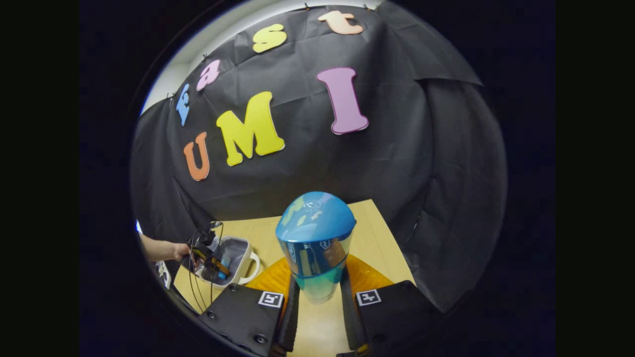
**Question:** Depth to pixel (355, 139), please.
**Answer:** The estimated depth of pixel (355, 139) from the camera is 661 mm.

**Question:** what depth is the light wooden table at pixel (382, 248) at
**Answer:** The light wooden table at pixel (382, 248) lies at roughly 507 mm from the camera.

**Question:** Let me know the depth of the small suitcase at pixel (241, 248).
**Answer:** The range from the camera to the small suitcase at pixel (241, 248) is 611 mm.

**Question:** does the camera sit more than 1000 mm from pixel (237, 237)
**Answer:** no

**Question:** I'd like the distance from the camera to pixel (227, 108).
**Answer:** Measured from the camera, pixel (227, 108) is 629 mm away.

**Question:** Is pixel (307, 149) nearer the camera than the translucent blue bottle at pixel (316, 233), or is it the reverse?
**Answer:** Comparing pixel (307, 149) and the translucent blue bottle at pixel (316, 233), the smaller distance from the camera belongs to the translucent blue bottle at pixel (316, 233).

